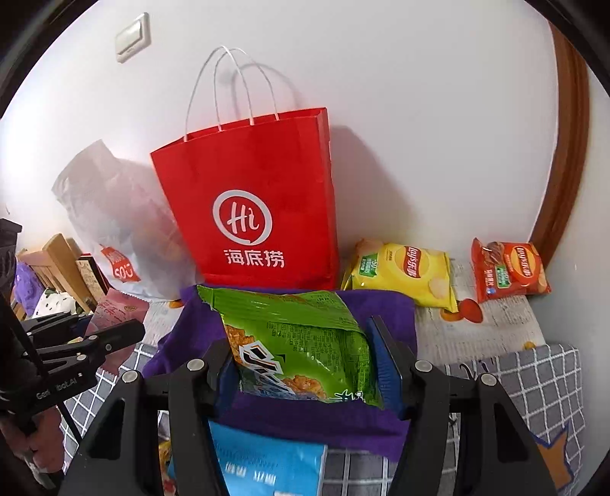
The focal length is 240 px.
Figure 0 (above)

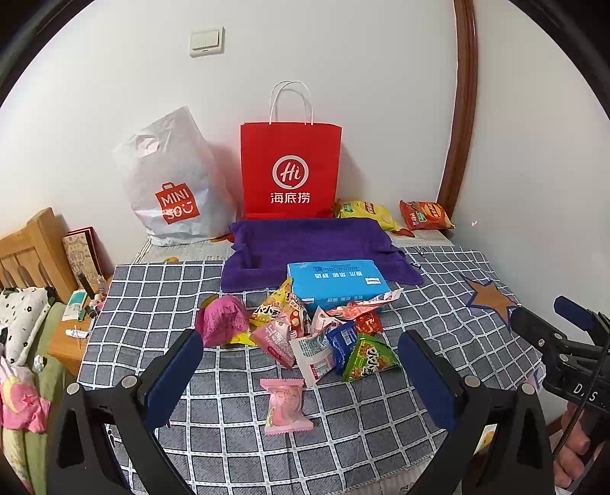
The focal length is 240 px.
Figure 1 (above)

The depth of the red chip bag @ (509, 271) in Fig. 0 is 313 mm.
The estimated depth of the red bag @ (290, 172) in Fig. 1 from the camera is 518 mm.
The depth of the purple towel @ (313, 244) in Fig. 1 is 544 mm.
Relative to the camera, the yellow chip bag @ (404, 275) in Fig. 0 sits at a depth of 343 mm.
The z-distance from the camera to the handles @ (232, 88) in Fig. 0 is 269 mm.
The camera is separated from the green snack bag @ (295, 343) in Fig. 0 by 82 mm.
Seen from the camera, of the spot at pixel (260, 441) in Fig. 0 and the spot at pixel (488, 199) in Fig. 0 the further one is the spot at pixel (488, 199) in Fig. 0.
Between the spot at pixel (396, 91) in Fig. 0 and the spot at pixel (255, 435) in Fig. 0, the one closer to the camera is the spot at pixel (255, 435) in Fig. 0.
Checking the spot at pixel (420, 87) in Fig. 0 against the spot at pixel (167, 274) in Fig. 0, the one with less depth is the spot at pixel (420, 87) in Fig. 0.
